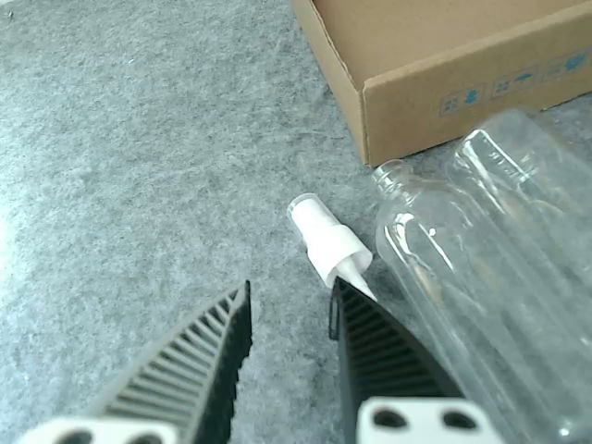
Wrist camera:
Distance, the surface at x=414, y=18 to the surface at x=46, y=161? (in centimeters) ~25.4 centimeters.
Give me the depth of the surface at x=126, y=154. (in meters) ~0.265 meters.
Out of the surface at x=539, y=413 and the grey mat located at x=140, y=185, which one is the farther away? The grey mat located at x=140, y=185.
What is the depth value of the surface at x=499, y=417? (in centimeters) ~14.4 centimeters.
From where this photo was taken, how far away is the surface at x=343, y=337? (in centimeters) ~10.5 centimeters.
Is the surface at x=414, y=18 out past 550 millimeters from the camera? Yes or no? No.
